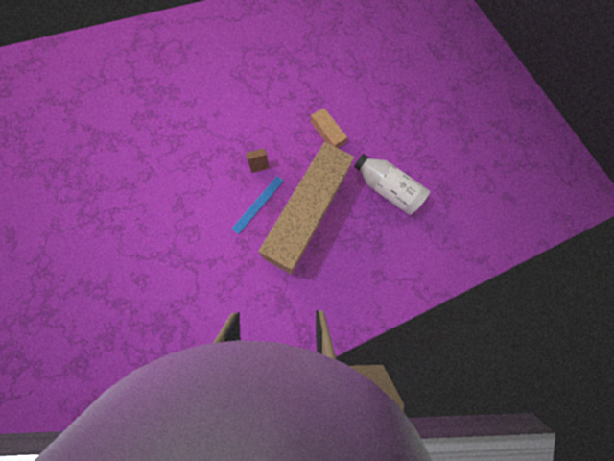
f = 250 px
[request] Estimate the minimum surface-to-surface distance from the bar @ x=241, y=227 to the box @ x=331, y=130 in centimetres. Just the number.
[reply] 12
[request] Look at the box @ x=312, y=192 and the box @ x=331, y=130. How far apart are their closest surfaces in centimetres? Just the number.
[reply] 4
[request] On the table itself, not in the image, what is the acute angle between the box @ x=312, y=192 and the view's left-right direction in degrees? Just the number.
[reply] 62
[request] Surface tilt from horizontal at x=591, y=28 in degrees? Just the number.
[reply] 90
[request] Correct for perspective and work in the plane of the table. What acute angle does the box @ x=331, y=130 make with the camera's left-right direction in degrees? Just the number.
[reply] 56
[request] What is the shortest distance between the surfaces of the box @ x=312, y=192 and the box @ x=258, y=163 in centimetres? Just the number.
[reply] 8
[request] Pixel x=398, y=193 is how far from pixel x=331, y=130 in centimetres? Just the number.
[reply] 18
